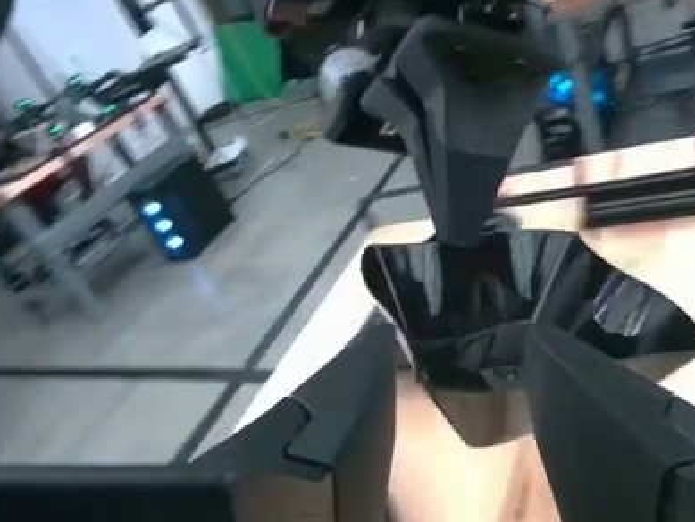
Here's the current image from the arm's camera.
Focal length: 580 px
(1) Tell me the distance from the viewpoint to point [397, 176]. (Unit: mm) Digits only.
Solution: 3188
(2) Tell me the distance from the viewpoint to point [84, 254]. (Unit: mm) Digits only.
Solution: 3711
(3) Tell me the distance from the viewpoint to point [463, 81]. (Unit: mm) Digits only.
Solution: 208
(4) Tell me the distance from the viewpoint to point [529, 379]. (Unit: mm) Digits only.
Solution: 100
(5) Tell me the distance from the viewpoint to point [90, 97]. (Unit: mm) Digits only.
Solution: 3932
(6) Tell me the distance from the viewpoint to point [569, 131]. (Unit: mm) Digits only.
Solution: 2306
